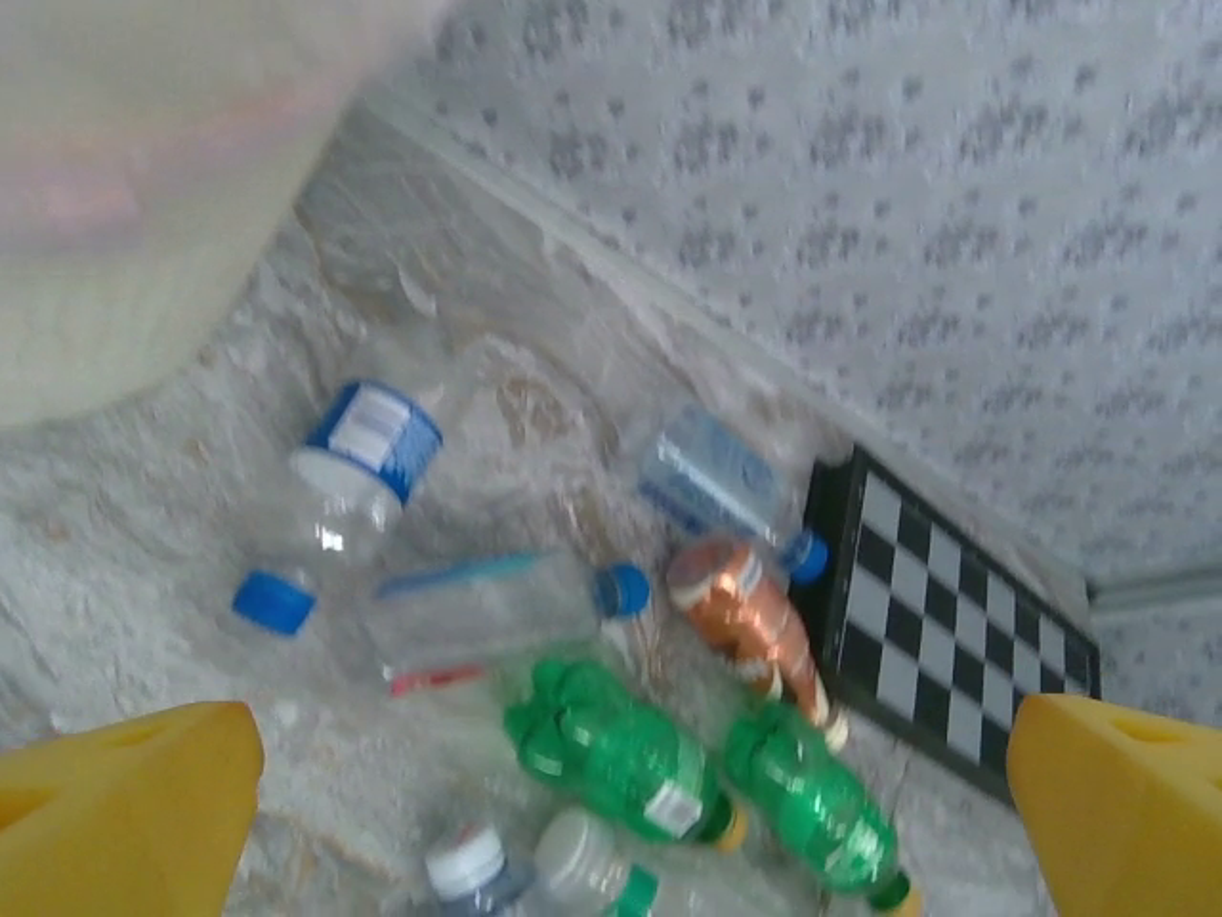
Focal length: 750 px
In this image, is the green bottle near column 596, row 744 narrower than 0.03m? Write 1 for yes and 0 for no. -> 0
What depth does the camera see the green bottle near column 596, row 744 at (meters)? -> 0.349m
